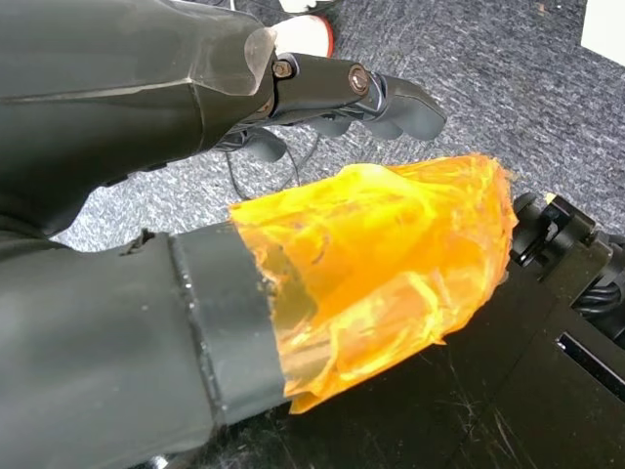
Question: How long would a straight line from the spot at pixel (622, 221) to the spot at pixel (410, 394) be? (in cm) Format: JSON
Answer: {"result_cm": 60.7}

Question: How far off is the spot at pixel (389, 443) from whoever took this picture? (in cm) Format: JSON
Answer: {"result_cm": 10.9}

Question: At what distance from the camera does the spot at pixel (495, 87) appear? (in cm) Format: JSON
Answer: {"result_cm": 65.0}

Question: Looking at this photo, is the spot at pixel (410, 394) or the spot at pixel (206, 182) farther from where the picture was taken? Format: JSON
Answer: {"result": "spot at pixel (206, 182)"}

